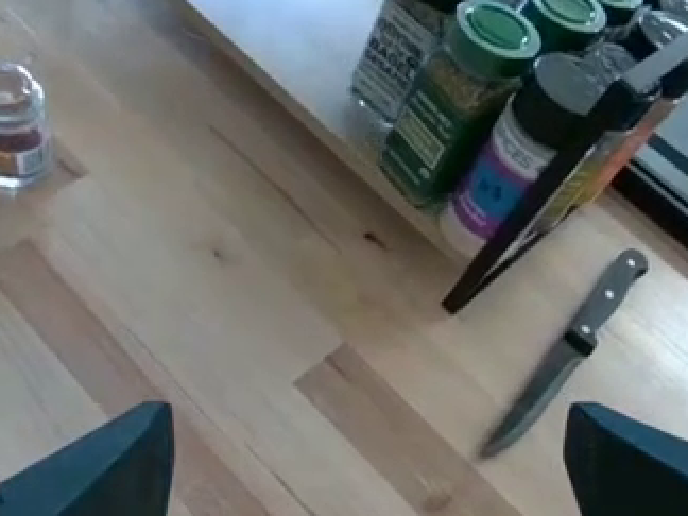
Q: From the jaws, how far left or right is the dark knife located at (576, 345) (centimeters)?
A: right: 15.6 centimeters
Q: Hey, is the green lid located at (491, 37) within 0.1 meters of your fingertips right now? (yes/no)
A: no
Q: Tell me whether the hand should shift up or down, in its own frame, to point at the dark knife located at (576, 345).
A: down
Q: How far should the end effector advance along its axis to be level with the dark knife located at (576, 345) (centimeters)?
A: 29.9 centimeters
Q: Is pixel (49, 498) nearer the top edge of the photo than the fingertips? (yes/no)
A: no
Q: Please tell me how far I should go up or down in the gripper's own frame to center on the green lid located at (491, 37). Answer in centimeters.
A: up: 6.4 centimeters
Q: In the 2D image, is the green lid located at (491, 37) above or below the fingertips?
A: above
